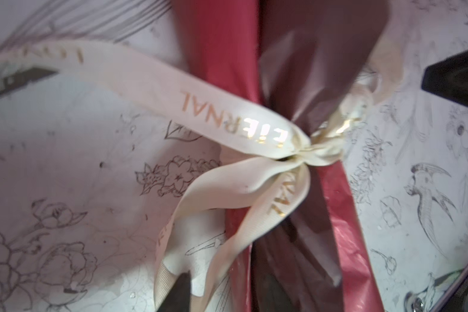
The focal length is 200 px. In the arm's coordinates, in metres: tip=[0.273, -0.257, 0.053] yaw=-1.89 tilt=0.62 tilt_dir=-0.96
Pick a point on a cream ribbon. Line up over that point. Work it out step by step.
Cream ribbon: pixel (264, 183)
Spot straight below the gripper: (194, 248)
Gap right in the picture: about 0.025 m
Gap up in the picture: about 0.044 m
Picture right, in the arm's axes = (cos(yaw), sin(yaw)) = (cos(-1.89), sin(-1.89)) = (-0.314, -0.949)
Picture up, in the arm's axes = (-sin(yaw), cos(yaw)) = (0.949, -0.314)
Move = gap right * picture right + gap up * picture up = 0.025 * (-0.314, -0.949) + 0.044 * (0.949, -0.314) = (0.034, -0.038) m
New position = tip + move = (0.273, -0.257) + (0.034, -0.038) = (0.307, -0.295) m
Distance to move = sqrt(0.034^2 + (-0.038)^2) = 0.051 m
Already lined up (within 0.02 m)? 0.051 >= 0.02, so no
